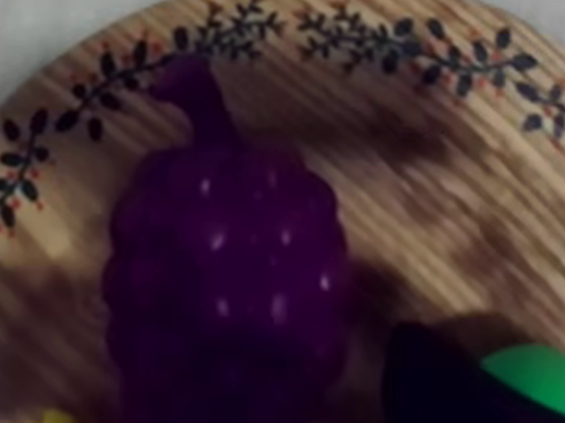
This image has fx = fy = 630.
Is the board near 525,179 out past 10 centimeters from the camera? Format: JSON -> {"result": true}
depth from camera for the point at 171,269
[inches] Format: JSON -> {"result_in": 5.6}
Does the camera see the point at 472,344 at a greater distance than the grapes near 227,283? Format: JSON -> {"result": true}
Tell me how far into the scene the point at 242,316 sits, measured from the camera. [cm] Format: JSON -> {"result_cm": 14.2}
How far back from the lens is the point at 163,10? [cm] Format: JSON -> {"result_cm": 18.7}
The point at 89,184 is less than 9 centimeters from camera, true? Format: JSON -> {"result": false}
